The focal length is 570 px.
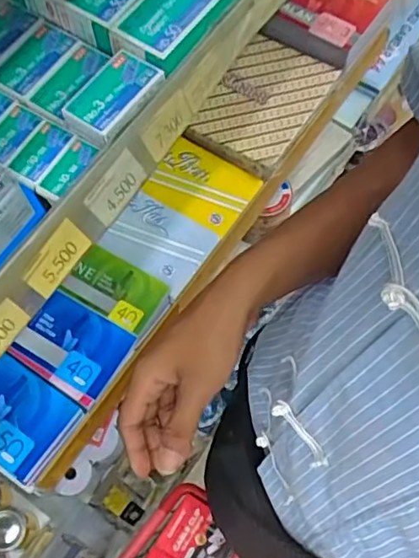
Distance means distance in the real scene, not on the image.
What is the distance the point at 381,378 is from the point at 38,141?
29.1 cm

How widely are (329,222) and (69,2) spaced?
0.257 m

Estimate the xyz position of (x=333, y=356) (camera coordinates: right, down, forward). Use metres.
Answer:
(0.071, 0.045, 0.320)

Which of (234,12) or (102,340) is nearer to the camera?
(234,12)

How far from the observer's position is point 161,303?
717mm

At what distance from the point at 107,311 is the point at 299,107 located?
1.310 ft

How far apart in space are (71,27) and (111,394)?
0.402 metres

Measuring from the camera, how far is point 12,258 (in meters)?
0.375

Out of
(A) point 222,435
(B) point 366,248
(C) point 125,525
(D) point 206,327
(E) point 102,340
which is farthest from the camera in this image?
(C) point 125,525

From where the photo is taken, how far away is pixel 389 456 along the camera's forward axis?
0.987 ft

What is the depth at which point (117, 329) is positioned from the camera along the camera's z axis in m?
0.700

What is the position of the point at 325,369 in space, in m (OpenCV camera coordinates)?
(0.069, 0.054, 0.330)

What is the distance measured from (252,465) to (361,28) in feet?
2.214

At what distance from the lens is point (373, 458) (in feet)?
1.018

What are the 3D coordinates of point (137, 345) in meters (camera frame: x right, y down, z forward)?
(-0.087, 0.082, 0.695)

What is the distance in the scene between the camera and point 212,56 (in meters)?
0.444

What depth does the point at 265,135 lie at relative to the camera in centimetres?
80.7

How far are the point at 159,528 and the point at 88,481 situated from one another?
12.59 inches

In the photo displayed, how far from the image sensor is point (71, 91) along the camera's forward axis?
0.438 m

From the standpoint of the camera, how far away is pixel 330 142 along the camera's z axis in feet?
3.792

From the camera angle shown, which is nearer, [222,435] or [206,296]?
[206,296]

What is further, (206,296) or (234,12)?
(234,12)

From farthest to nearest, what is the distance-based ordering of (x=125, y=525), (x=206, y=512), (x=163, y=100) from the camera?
(x=125, y=525), (x=206, y=512), (x=163, y=100)
